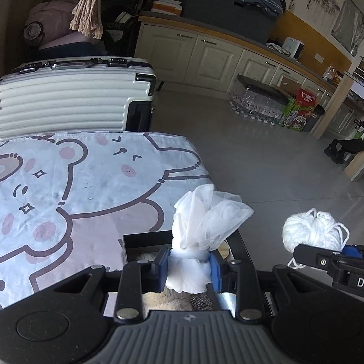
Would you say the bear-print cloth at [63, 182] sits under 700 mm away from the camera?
Yes
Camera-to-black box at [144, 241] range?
From where the picture was taken, the black box at [144, 241] is about 318 mm away.
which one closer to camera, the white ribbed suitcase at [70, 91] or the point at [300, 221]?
Comparing how far the white ribbed suitcase at [70, 91] and the point at [300, 221] are from the camera, the nearer is the point at [300, 221].
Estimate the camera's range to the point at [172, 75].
From the look of it, the point at [172, 75] is 1305 mm from the camera.
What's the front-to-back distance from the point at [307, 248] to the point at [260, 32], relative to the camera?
From the viewpoint, the point at [260, 32] is farther than the point at [307, 248] by approximately 1123 mm.
